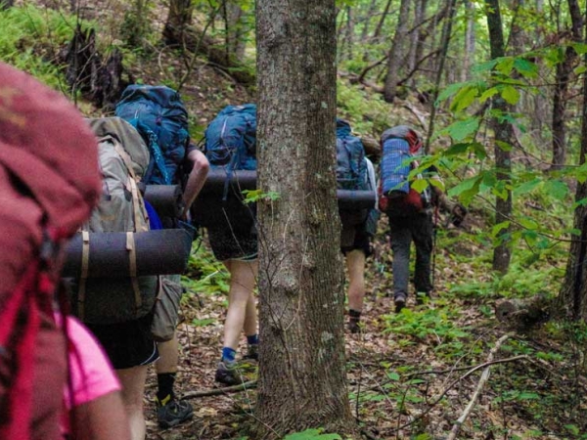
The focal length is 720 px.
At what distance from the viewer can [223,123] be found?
5.75m

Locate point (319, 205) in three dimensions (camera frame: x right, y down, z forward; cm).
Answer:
(14, -8, 385)

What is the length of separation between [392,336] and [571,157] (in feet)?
42.1

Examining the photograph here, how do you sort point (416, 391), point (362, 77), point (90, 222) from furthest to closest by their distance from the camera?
point (362, 77)
point (416, 391)
point (90, 222)

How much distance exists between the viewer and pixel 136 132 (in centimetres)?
360

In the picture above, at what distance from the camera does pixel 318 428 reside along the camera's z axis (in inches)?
146

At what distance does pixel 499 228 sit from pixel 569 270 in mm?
2261

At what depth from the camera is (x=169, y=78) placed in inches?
477

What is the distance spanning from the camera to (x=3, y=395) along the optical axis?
3.32ft

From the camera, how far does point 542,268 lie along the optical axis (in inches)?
490

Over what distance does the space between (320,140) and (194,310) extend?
400 centimetres

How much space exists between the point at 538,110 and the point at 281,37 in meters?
17.1

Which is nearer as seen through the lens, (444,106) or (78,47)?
(78,47)

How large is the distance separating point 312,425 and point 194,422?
119 centimetres

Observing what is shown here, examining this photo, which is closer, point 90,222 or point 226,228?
point 90,222

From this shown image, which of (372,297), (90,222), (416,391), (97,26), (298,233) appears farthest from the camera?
(97,26)

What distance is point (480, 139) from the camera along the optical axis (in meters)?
17.8

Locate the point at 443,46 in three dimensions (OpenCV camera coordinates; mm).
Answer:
(2903, -3359, 14060)

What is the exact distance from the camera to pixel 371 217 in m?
7.54

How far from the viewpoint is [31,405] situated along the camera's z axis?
1.05 m

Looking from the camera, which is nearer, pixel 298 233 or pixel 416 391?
pixel 298 233

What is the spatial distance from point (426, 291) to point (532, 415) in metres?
3.97

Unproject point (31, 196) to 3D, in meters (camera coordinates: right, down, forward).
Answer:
(-0.39, -0.04, 1.06)
